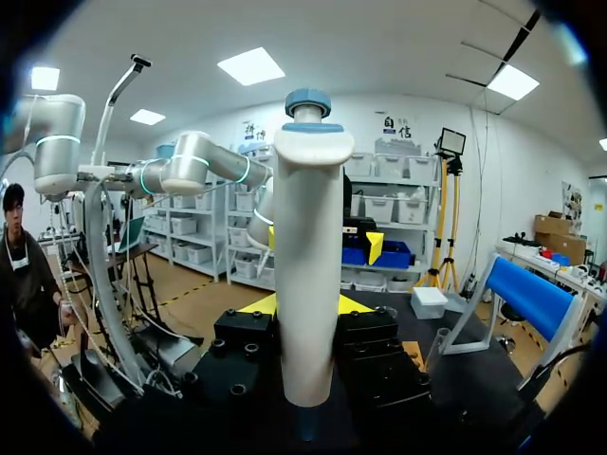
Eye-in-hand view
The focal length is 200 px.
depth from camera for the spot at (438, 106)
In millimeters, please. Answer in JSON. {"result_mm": 1912}
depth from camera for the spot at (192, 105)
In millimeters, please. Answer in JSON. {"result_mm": 2432}
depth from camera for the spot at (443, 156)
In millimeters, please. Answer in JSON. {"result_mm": 1431}
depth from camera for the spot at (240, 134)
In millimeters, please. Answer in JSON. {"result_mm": 2789}
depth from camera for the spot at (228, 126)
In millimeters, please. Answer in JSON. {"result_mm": 2852}
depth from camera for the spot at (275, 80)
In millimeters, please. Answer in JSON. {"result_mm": 2022}
